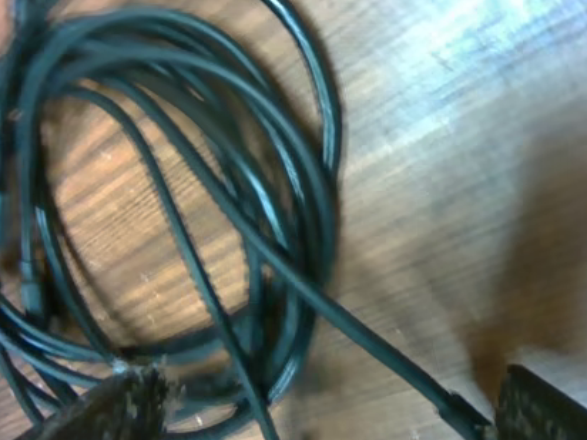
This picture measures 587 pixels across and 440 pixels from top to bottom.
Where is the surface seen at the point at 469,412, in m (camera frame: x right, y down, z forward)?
(0.041, 0.045, 0.105)

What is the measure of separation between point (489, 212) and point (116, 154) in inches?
4.50

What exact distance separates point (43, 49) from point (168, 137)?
0.161ft

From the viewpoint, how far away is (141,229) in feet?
0.505

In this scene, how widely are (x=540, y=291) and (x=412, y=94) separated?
2.15 inches

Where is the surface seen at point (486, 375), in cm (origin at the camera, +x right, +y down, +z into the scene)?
(4.8, 3.9, 11.1)

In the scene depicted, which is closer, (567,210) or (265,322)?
(567,210)

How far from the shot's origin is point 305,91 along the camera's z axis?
0.119 meters

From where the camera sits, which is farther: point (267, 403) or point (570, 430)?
point (267, 403)

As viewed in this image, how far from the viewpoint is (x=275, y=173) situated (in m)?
0.127

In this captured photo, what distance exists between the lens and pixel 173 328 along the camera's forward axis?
0.156m

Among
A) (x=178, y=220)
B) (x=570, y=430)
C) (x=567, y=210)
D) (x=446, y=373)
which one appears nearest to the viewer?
(x=570, y=430)

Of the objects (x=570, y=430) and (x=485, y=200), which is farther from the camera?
(x=485, y=200)

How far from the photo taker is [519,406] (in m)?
0.081

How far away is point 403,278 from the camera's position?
116 mm

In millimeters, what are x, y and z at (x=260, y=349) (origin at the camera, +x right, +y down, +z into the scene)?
(-9, 37, 134)

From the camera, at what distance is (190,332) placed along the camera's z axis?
153mm

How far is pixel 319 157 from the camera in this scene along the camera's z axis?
12.0cm

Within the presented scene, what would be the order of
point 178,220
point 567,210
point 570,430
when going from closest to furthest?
point 570,430 < point 567,210 < point 178,220

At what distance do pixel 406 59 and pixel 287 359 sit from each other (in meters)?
0.085

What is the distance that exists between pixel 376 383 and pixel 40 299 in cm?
12.4

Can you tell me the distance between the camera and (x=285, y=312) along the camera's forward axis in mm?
128

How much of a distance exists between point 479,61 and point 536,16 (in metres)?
0.014
